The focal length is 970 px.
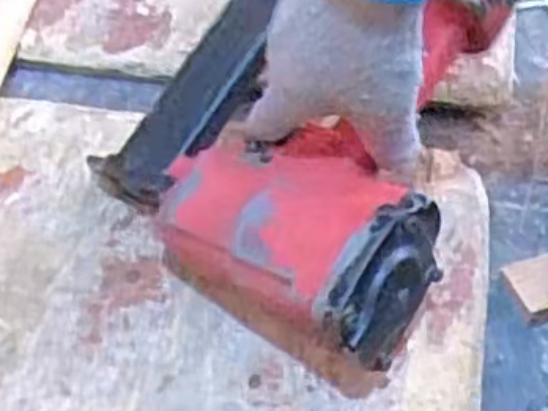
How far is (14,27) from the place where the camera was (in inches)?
28.23

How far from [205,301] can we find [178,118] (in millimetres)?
112

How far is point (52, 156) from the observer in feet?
2.148

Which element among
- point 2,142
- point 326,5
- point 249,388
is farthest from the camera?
point 2,142

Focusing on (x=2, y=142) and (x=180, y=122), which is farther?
(x=2, y=142)

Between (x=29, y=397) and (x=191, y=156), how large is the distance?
0.540 feet

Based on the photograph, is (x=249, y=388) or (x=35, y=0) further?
(x=35, y=0)

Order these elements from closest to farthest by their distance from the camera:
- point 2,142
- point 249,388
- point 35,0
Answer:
point 249,388 < point 2,142 < point 35,0

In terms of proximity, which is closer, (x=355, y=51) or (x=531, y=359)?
(x=355, y=51)

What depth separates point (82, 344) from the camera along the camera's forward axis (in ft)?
1.877

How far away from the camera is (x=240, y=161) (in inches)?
22.34

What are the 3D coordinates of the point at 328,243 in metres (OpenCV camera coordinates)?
(0.028, 0.020, 0.501)

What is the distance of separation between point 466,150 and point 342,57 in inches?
8.56

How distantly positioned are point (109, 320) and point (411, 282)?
185 millimetres

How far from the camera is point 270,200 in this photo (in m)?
0.529

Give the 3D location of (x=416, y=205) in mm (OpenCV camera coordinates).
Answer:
(76, 0, 508)

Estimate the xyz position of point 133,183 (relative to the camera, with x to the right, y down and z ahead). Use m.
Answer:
(-0.086, -0.014, 0.607)

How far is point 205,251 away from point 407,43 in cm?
16.5

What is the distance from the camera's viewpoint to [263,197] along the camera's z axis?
0.532m

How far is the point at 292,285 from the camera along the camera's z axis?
493mm

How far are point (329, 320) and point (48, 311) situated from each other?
193 millimetres

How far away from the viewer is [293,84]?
49.7 centimetres

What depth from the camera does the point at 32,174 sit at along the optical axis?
65.0 cm
